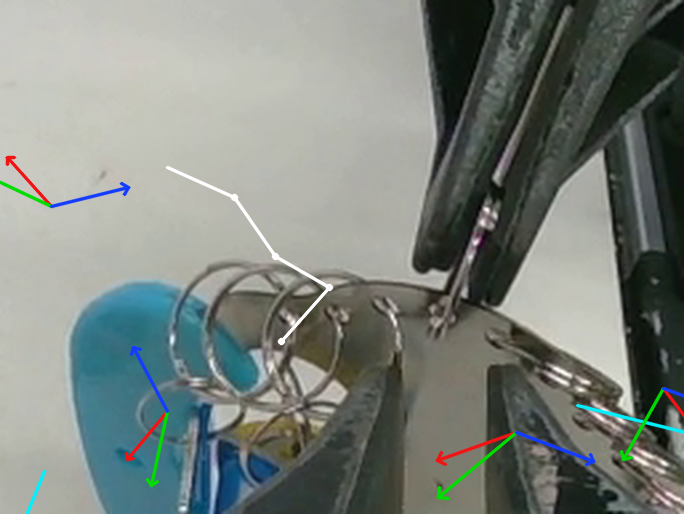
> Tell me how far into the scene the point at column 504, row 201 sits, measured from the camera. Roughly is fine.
about 13 centimetres
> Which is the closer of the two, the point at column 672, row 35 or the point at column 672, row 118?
the point at column 672, row 35
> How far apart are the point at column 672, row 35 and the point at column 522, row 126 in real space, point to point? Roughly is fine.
about 6 centimetres
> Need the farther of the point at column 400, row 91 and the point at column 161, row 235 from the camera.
the point at column 400, row 91
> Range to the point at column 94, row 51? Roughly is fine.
about 46 centimetres
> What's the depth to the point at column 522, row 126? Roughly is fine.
about 14 centimetres
